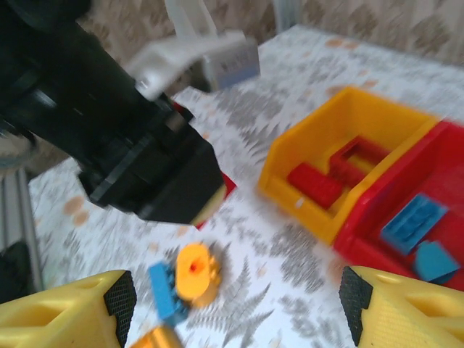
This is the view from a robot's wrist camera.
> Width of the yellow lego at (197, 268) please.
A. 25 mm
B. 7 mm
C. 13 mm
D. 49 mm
D.
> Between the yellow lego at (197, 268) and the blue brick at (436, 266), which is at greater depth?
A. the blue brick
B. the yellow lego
B.
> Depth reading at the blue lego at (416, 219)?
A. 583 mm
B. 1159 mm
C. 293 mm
C.
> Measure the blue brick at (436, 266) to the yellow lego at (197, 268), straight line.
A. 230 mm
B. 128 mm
A.
